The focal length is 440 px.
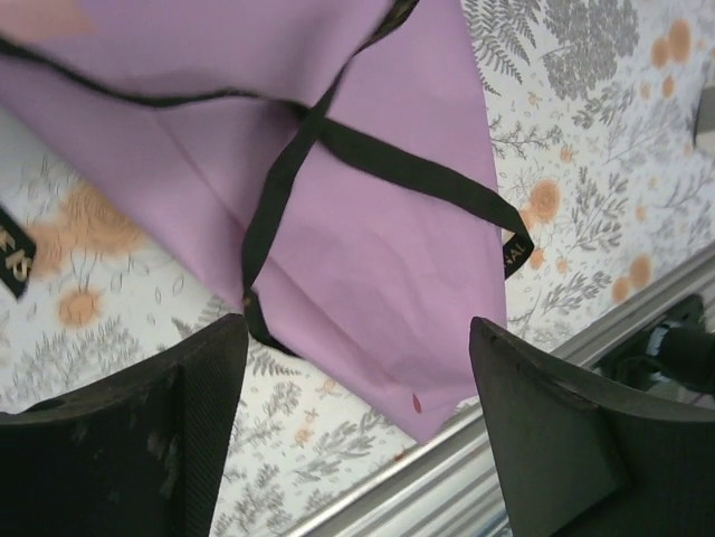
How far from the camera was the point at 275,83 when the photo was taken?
0.250m

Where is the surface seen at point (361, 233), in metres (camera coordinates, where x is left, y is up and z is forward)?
(-0.005, 0.024, 0.287)

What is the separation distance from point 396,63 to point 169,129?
0.151 meters

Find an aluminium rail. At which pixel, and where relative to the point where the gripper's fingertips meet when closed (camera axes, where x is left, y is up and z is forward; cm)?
[590, 338], offset (-25.2, -5.5, 31.5)

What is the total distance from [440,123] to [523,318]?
8.18 inches

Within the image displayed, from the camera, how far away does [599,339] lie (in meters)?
0.470

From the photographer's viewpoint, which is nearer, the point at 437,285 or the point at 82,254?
the point at 82,254

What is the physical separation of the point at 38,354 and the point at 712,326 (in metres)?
0.726

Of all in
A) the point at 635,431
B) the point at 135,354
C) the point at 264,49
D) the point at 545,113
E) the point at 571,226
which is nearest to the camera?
the point at 635,431

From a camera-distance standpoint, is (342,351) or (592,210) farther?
(592,210)

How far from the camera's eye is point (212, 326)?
0.434ft

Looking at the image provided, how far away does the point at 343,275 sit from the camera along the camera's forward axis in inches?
11.21

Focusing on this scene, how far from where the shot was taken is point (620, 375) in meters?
0.478

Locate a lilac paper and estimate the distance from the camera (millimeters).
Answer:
(368,223), 288 millimeters

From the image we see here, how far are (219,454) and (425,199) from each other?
9.06 inches

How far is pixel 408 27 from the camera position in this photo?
0.292 m

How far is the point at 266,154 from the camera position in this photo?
0.254 metres

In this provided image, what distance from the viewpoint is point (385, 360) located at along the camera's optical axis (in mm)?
304

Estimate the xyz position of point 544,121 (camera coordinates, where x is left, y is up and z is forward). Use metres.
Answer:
(-0.179, 0.138, 0.406)

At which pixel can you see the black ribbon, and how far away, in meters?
(391, 163), 0.293 meters
